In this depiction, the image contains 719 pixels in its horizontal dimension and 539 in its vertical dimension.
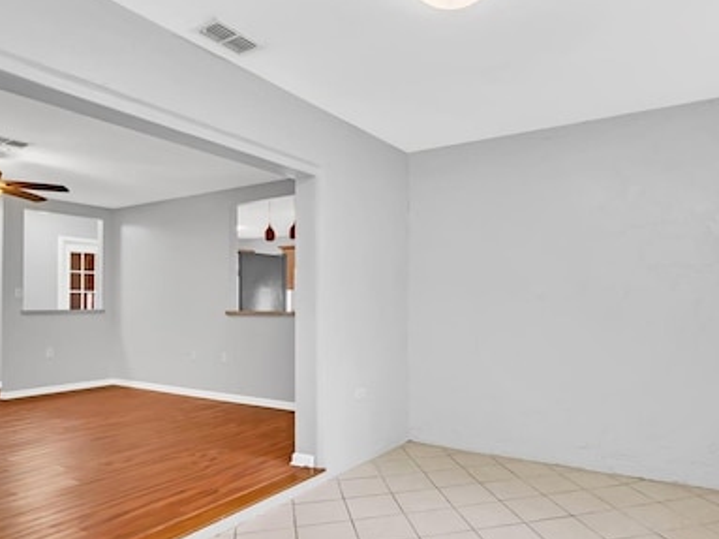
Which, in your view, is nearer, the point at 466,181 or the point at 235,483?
the point at 235,483

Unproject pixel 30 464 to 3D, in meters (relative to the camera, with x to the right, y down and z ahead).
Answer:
(-2.26, 1.38, 3.65)

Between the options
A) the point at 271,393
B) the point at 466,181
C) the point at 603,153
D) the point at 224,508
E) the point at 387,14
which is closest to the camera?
the point at 387,14

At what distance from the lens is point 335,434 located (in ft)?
11.1

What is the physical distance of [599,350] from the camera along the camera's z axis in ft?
10.6

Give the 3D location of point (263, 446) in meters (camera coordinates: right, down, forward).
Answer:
(-0.73, 1.42, 3.92)

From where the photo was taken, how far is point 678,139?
3008mm

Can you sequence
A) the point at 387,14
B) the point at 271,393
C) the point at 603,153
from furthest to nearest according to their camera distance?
the point at 271,393, the point at 603,153, the point at 387,14

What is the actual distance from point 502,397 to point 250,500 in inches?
77.2

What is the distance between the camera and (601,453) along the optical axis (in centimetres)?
318

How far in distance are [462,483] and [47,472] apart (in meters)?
2.78

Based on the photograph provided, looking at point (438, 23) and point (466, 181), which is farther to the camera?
point (466, 181)

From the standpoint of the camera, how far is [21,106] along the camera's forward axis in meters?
3.69

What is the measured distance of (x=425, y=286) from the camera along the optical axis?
4090mm

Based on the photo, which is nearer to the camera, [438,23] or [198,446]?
[438,23]

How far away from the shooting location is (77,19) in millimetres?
2212

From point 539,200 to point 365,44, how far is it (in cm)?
177

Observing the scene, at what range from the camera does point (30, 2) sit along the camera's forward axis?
81.7 inches

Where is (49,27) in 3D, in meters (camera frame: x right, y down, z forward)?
(-1.17, -0.93, 2.12)

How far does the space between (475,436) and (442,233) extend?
168 centimetres

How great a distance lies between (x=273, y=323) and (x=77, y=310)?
305 centimetres

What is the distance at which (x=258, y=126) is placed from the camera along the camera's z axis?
116 inches

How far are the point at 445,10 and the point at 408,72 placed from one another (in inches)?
26.5
